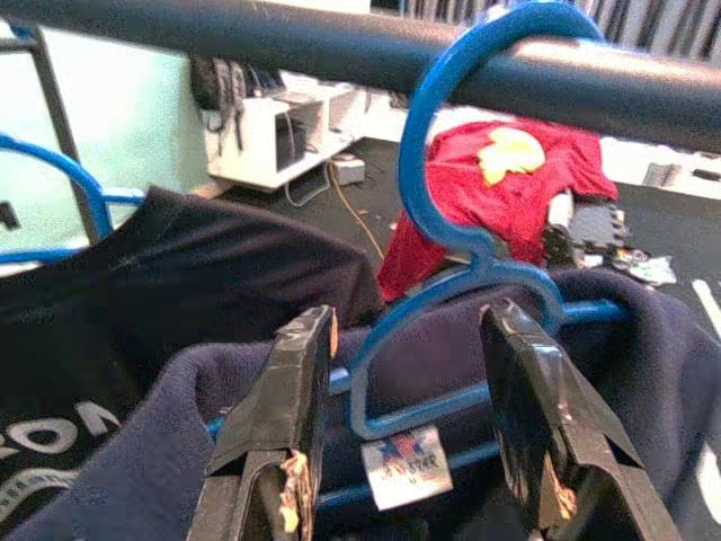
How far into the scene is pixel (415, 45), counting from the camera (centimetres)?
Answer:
10.3 cm
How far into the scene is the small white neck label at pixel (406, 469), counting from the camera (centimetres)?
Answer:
18.5 cm
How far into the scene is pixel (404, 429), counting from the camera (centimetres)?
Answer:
18.2 cm
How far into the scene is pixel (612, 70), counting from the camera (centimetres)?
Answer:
9.4 cm
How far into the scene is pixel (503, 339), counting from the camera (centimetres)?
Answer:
9.0 cm
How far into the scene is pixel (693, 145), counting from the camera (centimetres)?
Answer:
9.6 cm
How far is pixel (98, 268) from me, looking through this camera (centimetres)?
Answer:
22.6 cm
